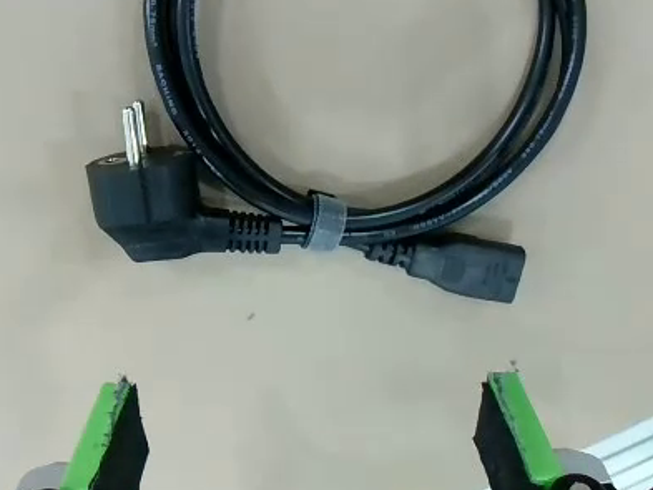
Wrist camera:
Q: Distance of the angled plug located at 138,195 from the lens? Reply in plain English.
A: From the lens, the angled plug located at 138,195 is about 18.8 centimetres away.
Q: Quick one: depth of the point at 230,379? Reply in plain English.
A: From where the picture was taken, the point at 230,379 is about 24.8 centimetres away.
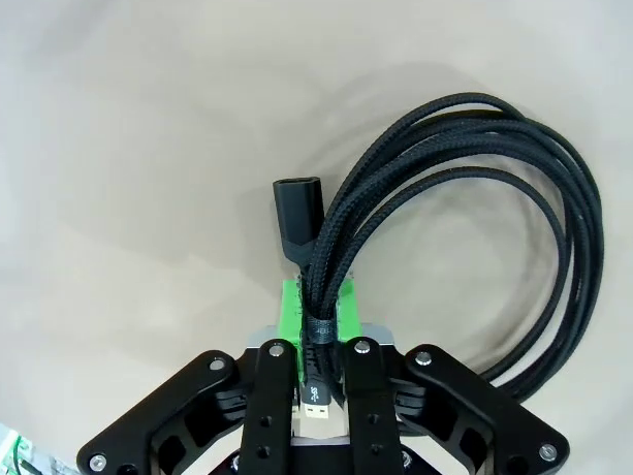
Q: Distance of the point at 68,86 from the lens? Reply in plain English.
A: From the lens, the point at 68,86 is about 13.8 centimetres away.
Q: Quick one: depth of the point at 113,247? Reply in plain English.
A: From where the picture was taken, the point at 113,247 is about 16.0 centimetres away.
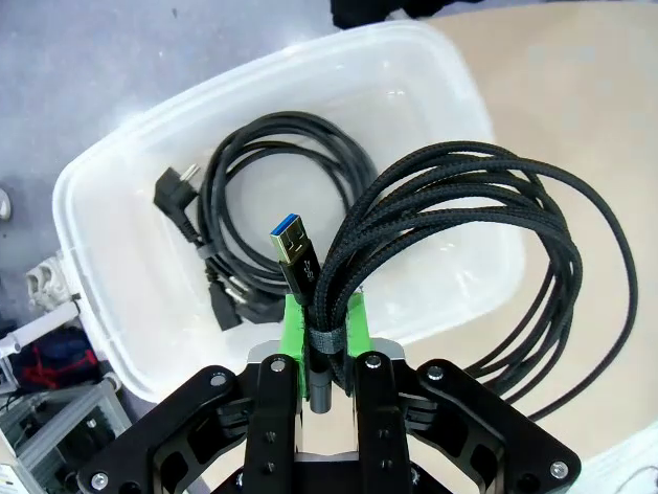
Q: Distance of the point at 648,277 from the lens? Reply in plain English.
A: From the lens, the point at 648,277 is about 35.1 centimetres away.
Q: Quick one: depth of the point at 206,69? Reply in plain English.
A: From where the picture was taken, the point at 206,69 is about 119.1 centimetres away.
